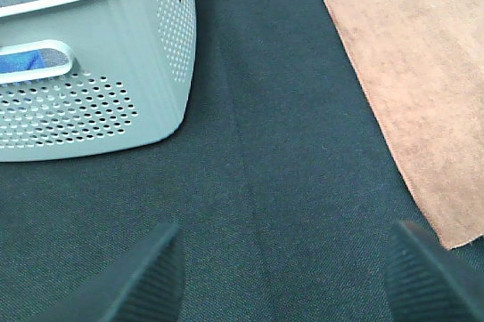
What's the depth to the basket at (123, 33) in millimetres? About 370 mm.
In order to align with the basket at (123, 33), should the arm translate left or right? Left.
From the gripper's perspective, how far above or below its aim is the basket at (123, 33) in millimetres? 24 mm up.
